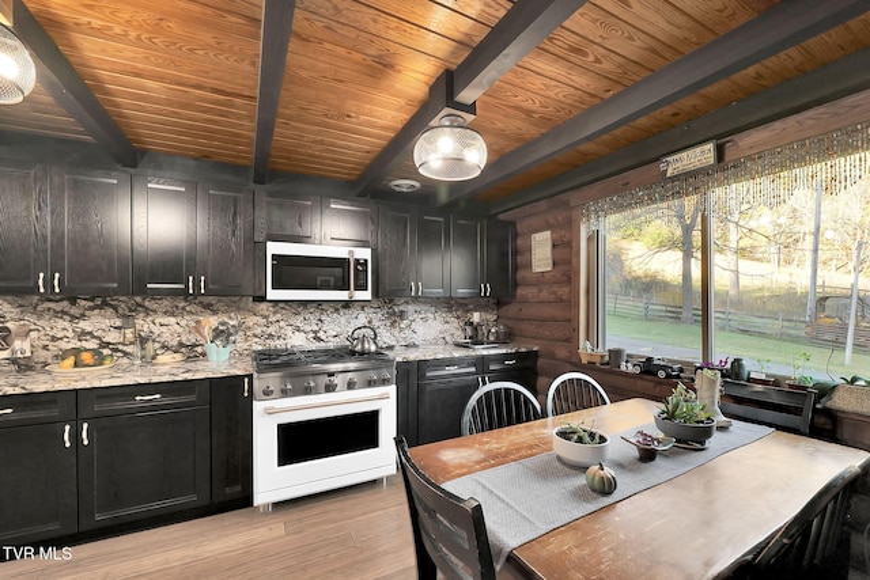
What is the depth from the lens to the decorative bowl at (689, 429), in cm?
147.9
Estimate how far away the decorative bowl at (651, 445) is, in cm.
141.0
